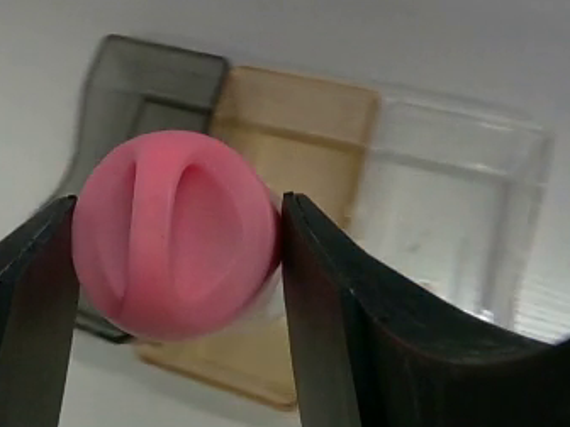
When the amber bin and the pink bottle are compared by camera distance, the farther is the amber bin.
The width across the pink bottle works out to 1.6 inches.
